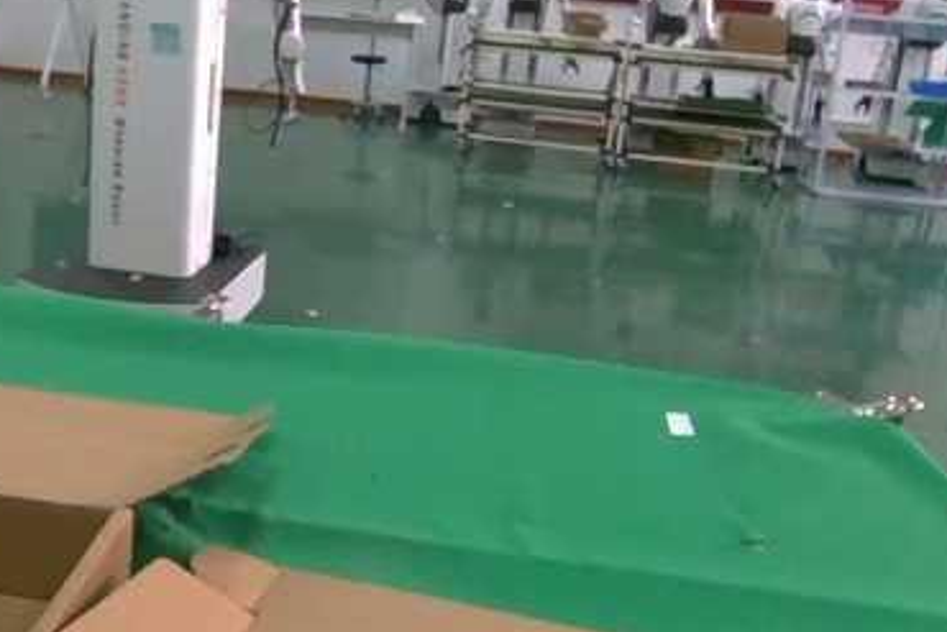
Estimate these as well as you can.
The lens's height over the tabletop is 11.0 inches.
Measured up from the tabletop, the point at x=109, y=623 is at 1.8 inches.
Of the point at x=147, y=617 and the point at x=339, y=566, the point at x=339, y=566 is lower.
